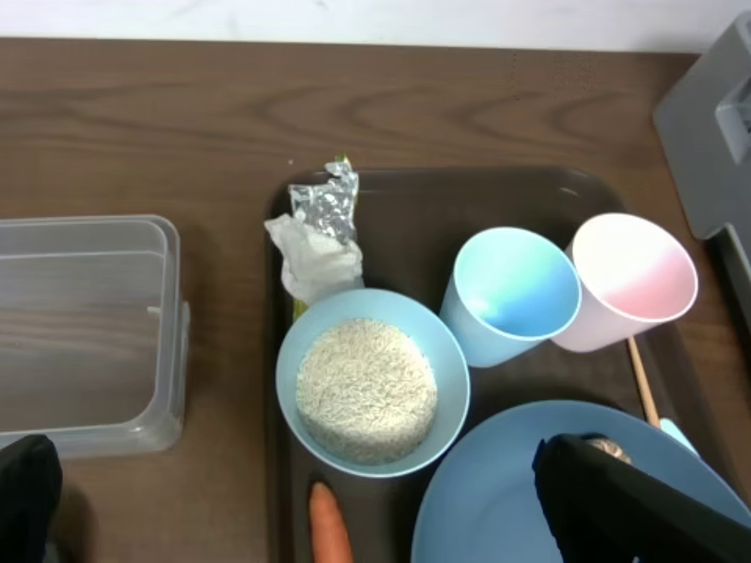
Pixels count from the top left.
Q1. Would packing the pink cup away shrink the tally of items left of the gripper in the camera's view?
A1. No.

Q2. Suppose the image is cut in two down the middle and only the right piece is saved. Is the pink cup in the saved piece?
A2. Yes.

